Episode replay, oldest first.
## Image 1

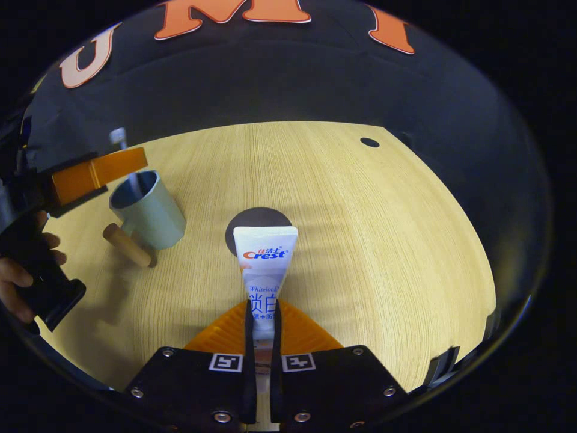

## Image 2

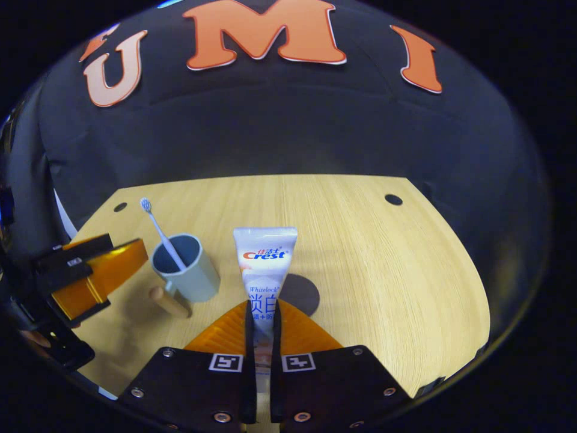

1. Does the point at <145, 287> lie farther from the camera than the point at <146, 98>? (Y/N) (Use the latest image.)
N
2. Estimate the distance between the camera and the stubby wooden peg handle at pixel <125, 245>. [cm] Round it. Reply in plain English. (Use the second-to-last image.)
Estimated at 16 centimeters.
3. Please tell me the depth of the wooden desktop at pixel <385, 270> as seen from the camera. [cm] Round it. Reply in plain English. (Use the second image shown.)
Its depth is about 29 centimeters.
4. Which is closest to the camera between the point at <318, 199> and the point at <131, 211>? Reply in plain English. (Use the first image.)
Should be the point at <131, 211>.
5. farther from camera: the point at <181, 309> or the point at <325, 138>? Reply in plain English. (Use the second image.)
The point at <325, 138>, it's more distant.
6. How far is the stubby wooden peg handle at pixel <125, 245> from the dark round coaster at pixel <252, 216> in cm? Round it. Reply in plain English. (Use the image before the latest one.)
Straight line: 18 centimeters.
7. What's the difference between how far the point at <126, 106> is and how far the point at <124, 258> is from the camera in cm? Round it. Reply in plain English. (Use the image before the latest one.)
It's 13 centimeters deeper.
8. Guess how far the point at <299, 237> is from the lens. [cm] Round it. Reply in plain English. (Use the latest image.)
It's about 35 centimeters away.
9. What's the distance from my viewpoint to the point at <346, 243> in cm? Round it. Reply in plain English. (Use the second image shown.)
Roughly 34 centimeters from the viewpoint.
